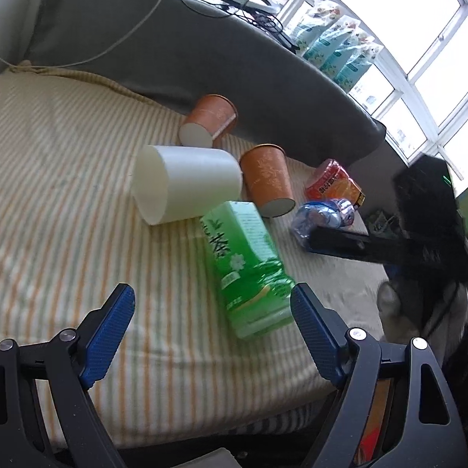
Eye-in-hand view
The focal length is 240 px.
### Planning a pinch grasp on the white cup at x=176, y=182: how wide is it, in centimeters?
6.6cm.

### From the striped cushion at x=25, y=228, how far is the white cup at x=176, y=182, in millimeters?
141mm.

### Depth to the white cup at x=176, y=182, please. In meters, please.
0.189m.

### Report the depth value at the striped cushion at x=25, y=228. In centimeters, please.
15.9cm.

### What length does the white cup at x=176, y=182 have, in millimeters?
113mm.

